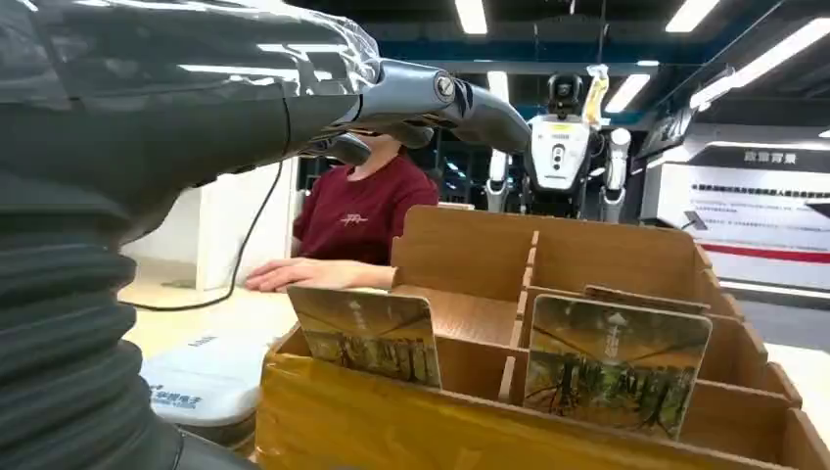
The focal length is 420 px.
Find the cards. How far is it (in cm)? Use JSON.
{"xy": [611, 365], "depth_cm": 15.0}
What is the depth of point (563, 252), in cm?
28.4
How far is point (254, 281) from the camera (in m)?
0.602
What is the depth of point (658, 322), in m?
0.138
